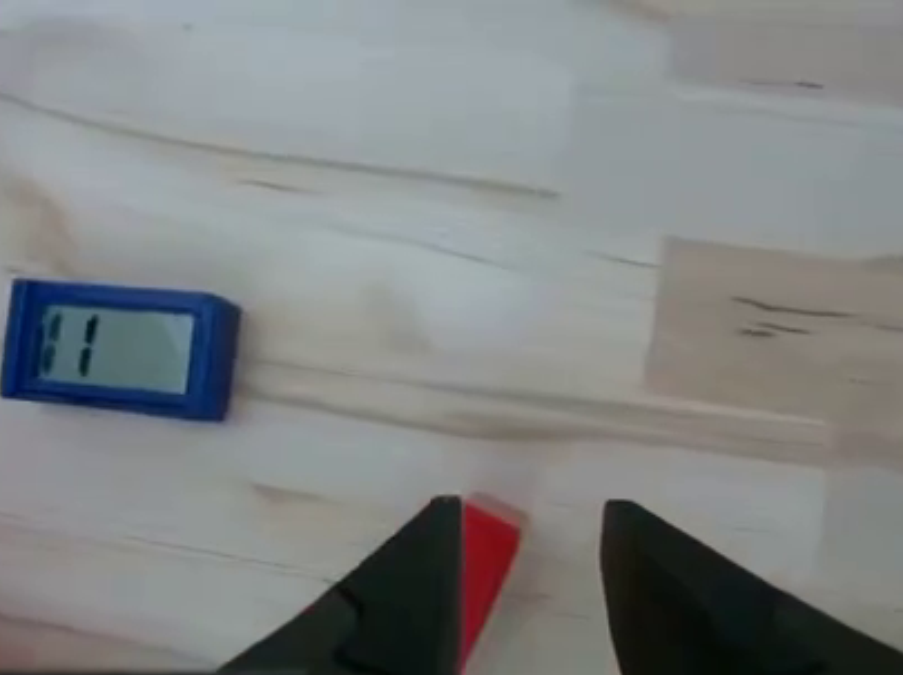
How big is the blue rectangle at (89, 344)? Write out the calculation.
Physical size ≈ 6.4 cm
Edge pixels: (6, 336), (234, 360)
Apparent size = √((234 - 6)² + (360 - 336)²) = 229 px
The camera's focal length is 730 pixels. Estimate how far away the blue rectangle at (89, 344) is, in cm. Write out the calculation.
Distance = focal length × physical size / apparent size = 730 × 6.4 / 229 = 20.4 cm
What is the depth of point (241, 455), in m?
0.212
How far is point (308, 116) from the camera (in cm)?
21.5
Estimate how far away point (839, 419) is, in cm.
19.3
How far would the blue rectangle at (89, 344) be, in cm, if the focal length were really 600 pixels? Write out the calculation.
Distance = focal length × physical size / apparent size = 600 × 6.4 / 229 = 16.8 cm
